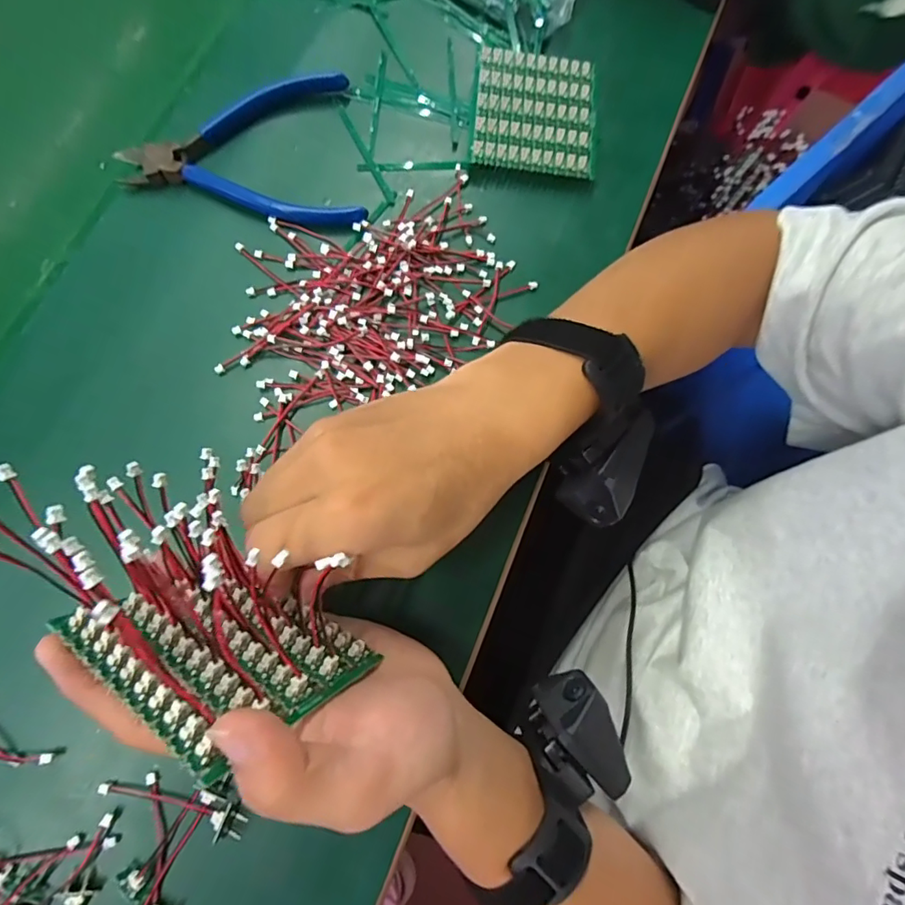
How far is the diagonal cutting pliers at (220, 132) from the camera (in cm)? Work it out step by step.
Opposite edges: (115, 154), (368, 216)
True span across the line of sight ≈ 15.9 cm
Apparent span = √((368 − 115)² + (216 − 154)²) = 260 px
Focal length ≈ 520 px
Distance = focal length × true span / apparent span = 520 × 15.9 / 260 = 31.8 cm
